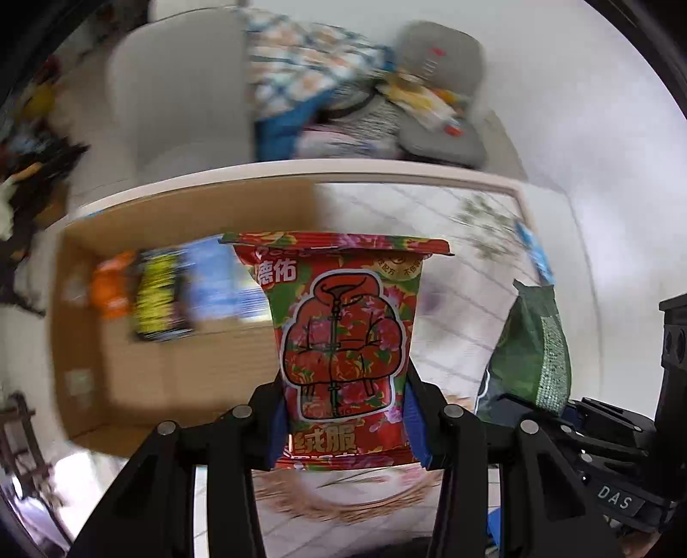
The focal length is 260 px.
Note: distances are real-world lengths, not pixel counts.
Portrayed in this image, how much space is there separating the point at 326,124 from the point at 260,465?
988 millimetres

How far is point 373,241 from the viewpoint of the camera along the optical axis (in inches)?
3.50

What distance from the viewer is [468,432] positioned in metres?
0.066

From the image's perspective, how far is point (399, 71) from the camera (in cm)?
70.9

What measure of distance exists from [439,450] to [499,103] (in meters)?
1.198

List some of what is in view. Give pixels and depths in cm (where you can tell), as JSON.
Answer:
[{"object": "open brown cardboard box", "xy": [163, 378], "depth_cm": 25.6}, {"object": "orange pack", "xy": [112, 287]}]

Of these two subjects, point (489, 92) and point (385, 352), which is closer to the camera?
point (385, 352)

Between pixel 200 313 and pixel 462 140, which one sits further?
pixel 462 140

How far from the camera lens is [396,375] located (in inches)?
3.83

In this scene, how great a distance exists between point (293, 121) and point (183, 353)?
2.308 feet

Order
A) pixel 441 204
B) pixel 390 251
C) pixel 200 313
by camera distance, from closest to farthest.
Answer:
pixel 390 251 < pixel 200 313 < pixel 441 204

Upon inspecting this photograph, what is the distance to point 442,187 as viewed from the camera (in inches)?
15.98

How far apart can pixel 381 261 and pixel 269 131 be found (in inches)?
31.51

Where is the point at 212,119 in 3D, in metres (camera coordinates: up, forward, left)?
(0.464, 0.527, 0.356)

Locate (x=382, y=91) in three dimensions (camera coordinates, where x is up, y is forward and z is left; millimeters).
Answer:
(746, 763, -137)

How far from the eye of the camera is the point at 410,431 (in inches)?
3.37

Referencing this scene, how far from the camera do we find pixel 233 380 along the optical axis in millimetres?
278

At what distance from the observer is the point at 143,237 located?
9.69 inches
